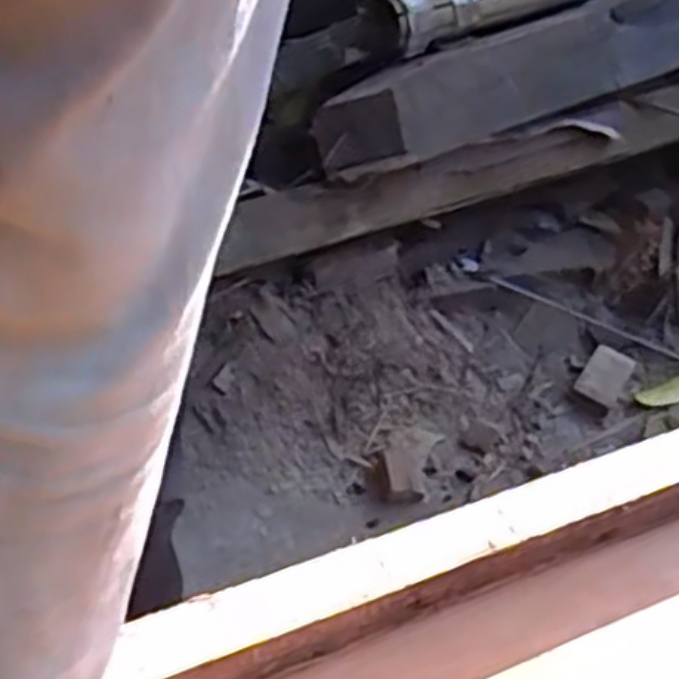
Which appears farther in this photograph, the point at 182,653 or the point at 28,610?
the point at 182,653

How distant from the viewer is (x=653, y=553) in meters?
0.653

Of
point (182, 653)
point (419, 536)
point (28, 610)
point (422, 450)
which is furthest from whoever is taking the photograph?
point (422, 450)

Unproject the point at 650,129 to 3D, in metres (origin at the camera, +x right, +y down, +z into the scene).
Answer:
(0.435, -0.292, 1.369)

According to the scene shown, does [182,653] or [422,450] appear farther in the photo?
[422,450]

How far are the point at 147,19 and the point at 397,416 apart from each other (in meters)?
1.074

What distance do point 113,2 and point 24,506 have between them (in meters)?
0.174

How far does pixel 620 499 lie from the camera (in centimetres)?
63.3

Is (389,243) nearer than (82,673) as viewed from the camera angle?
No

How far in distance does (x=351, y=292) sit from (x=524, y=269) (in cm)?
27.4

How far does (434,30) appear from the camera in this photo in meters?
1.262

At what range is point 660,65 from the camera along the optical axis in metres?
1.353

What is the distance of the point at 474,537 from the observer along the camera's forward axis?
0.587m

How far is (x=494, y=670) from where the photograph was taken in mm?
592

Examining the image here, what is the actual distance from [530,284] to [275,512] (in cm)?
51.3

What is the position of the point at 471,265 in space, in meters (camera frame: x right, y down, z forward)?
(0.191, -0.105, 1.409)

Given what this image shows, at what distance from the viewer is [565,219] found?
1527 millimetres

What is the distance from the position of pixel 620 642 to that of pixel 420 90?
2.710 ft

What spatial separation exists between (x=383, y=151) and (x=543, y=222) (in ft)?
1.293

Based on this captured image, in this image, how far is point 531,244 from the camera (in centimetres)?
146.2

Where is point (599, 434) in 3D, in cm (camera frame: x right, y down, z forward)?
(36.1, 13.2, 132.9)

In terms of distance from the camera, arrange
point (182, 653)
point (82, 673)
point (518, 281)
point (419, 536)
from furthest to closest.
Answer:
point (518, 281)
point (419, 536)
point (182, 653)
point (82, 673)

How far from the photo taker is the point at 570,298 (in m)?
1.430
